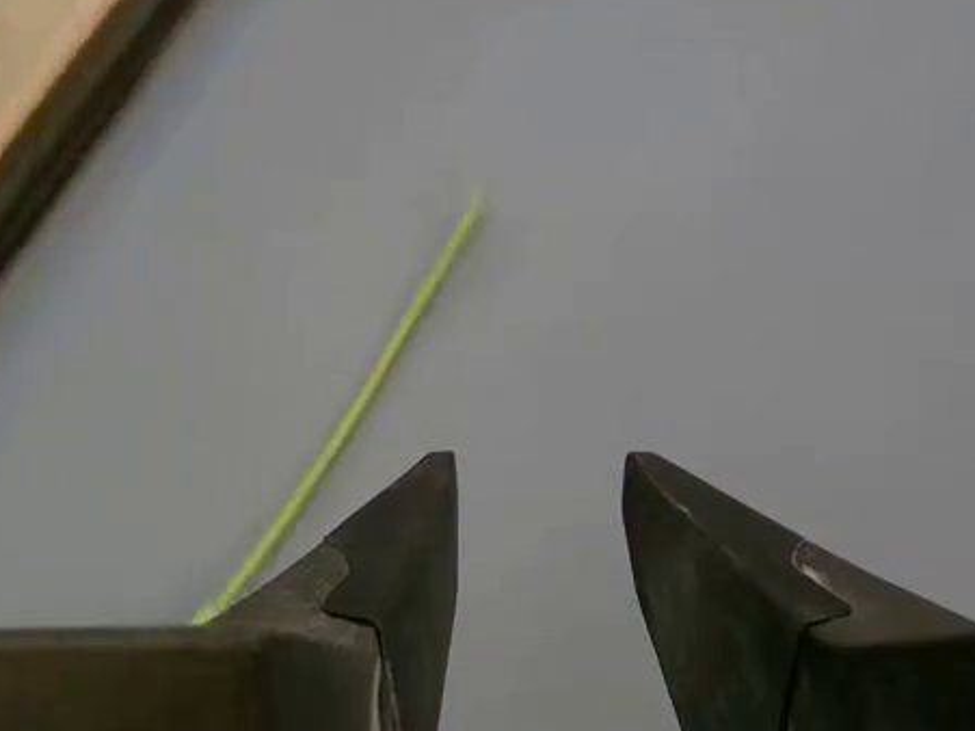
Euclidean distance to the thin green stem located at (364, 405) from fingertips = 14.9 centimetres
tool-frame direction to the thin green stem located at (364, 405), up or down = down
